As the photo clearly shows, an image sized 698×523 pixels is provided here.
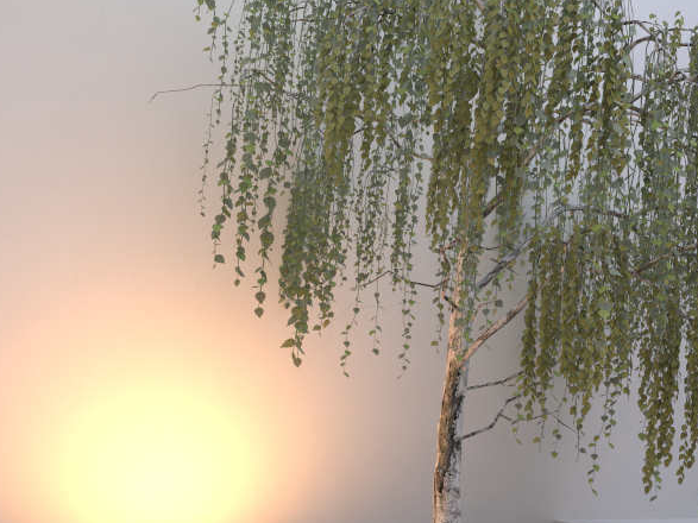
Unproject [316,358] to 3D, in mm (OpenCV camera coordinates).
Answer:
(-119, 363, 3821)

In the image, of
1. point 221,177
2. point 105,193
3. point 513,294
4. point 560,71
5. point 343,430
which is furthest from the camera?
point 513,294

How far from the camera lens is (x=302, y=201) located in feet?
10.3

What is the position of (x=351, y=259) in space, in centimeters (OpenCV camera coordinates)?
(0, 0, 391)

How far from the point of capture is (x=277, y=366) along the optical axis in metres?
3.76

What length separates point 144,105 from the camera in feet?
12.0

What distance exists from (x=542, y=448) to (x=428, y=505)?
1.92 ft

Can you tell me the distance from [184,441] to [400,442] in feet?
2.69

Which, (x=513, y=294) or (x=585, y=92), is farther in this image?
(x=513, y=294)

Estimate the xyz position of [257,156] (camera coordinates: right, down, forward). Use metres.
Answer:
(-0.33, -0.37, 3.80)

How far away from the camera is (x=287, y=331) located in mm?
3786

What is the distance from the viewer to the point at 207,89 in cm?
375

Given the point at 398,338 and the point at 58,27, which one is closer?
the point at 58,27

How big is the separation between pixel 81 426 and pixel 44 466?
0.16 metres

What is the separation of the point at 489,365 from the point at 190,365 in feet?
3.95

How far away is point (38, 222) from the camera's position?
11.5 feet

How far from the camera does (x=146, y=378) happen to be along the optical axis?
141 inches

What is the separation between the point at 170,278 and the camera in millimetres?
3640

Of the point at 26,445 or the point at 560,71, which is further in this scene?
the point at 26,445

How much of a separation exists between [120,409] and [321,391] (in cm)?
70

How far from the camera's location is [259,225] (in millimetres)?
3416

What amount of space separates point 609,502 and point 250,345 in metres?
1.79

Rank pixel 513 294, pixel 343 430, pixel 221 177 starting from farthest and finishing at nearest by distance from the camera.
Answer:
pixel 513 294, pixel 343 430, pixel 221 177
